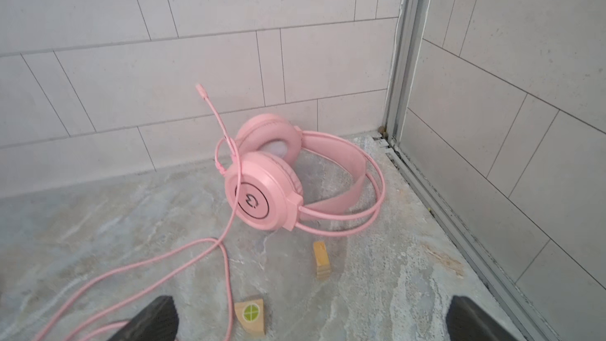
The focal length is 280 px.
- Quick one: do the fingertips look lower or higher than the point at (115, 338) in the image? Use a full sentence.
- In the image, the fingertips appear higher than the point at (115, 338).
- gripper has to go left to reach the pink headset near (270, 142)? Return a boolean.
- true
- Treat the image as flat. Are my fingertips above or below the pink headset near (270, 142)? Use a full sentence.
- In the image, the fingertips are below the pink headset near (270, 142).
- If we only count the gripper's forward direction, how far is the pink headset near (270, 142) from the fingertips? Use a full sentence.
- Measured along the approach axis, the fingertips are short of the pink headset near (270, 142) by 0.318 m.
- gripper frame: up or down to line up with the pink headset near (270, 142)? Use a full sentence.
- To aim directly at the pink headset near (270, 142), the end effector must shift, in its own frame, down.
